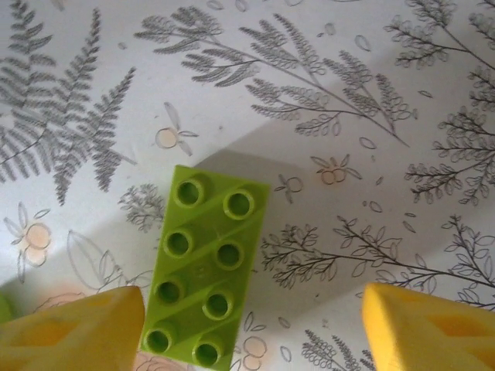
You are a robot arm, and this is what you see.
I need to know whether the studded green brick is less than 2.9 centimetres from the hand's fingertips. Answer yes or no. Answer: Yes.
